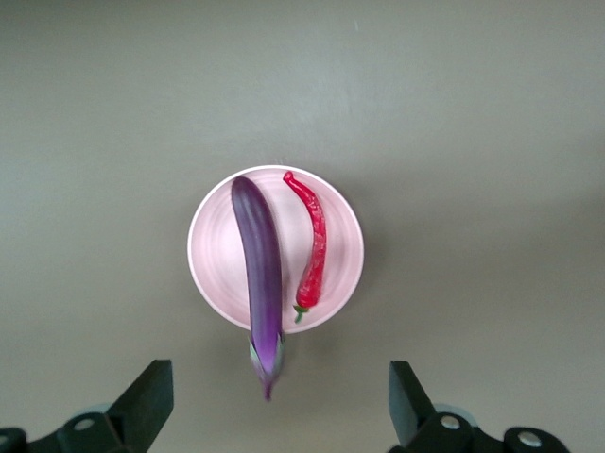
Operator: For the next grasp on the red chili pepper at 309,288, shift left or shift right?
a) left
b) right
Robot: b) right
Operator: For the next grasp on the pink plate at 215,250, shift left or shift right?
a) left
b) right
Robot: a) left
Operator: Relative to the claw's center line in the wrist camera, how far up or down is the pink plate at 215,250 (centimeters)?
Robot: Up 1.6 centimeters
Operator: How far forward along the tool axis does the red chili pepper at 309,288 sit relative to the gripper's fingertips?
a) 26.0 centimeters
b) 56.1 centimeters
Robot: a) 26.0 centimeters
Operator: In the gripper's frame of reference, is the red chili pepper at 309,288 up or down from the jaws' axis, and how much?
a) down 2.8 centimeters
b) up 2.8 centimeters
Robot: a) down 2.8 centimeters
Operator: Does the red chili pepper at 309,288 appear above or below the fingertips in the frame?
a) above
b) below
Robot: a) above
